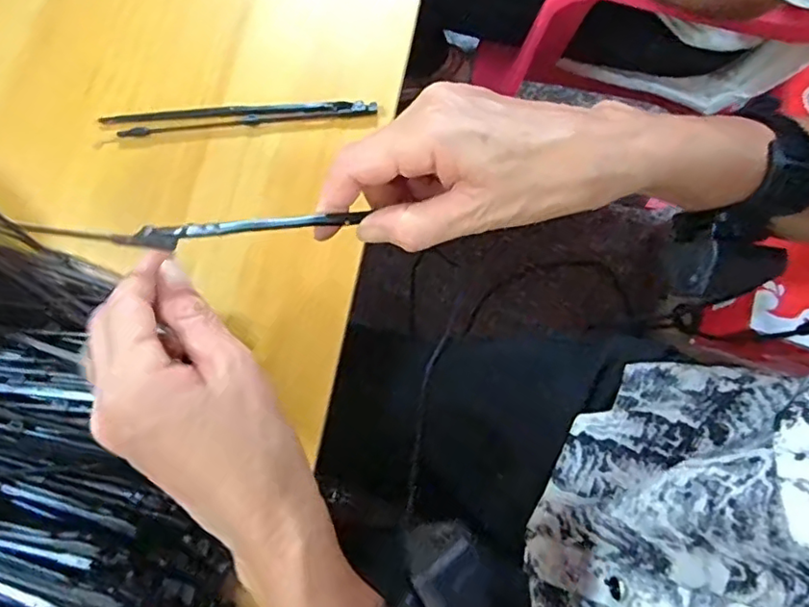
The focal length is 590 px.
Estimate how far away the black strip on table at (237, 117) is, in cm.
40.9
